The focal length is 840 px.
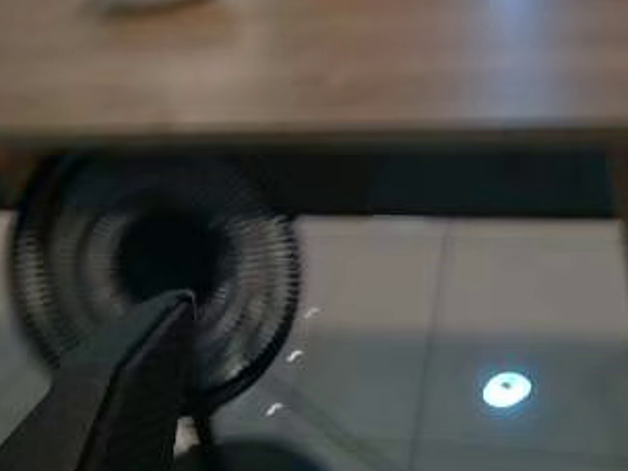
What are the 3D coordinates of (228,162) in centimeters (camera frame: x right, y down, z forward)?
(-8.7, -7.6, 85.9)

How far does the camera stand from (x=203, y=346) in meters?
0.907

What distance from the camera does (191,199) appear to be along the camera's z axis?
0.875 m

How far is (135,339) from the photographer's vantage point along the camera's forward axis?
0.315 feet

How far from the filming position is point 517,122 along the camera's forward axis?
508 millimetres

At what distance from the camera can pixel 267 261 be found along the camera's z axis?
0.873m

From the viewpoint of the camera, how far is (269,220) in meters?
0.864

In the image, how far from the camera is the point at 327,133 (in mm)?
539

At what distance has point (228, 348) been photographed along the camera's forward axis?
0.900m

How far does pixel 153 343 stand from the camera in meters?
0.098
